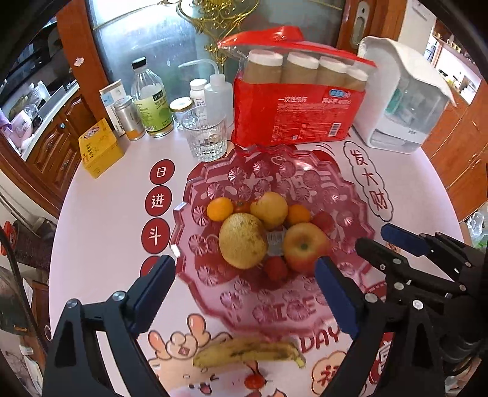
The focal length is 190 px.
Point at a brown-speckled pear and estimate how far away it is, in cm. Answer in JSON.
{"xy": [243, 240], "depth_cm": 21.2}
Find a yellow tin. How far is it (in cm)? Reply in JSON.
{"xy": [99, 148], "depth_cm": 32.2}
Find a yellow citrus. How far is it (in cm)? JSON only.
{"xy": [269, 210], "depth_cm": 25.1}
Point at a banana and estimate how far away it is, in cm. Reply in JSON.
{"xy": [250, 353], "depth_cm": 17.6}
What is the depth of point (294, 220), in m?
0.259
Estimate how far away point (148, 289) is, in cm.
7.8
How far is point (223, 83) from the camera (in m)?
0.314
